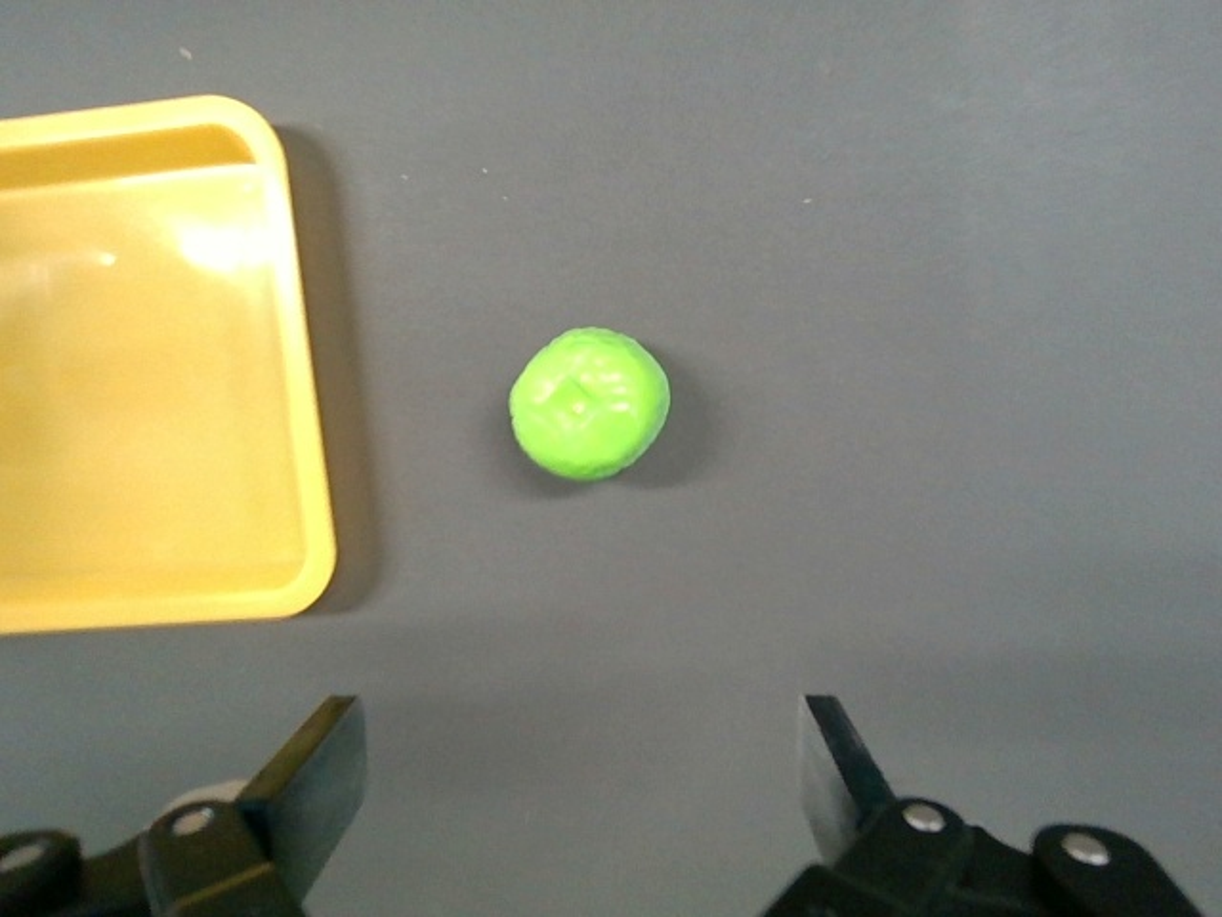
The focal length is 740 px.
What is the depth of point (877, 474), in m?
0.381
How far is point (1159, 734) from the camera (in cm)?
38.4
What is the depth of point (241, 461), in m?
0.406
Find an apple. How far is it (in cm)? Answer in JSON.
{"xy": [590, 402], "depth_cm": 32.1}
